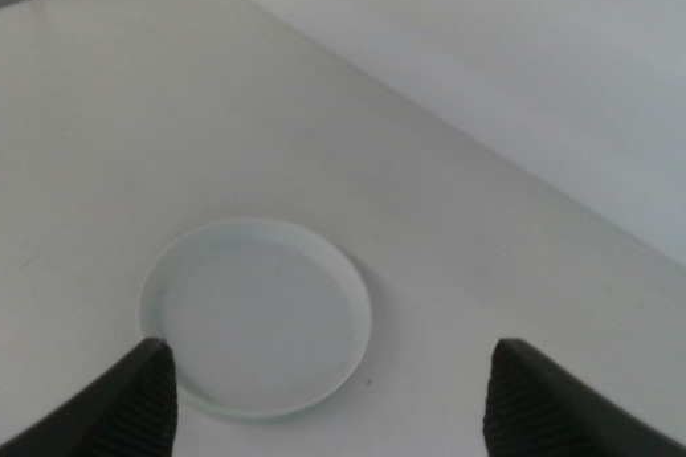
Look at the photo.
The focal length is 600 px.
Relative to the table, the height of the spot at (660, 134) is twelve centimetres.
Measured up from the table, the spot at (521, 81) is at ten centimetres.
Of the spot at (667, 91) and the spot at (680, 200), the spot at (680, 200) is lower.
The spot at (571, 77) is thirteen centimetres above the table.
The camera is forty-four centimetres above the table.
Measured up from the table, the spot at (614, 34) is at eighteen centimetres.
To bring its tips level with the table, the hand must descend thirty-three centimetres.
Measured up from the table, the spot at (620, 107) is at twelve centimetres.
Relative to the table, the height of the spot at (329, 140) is zero centimetres.
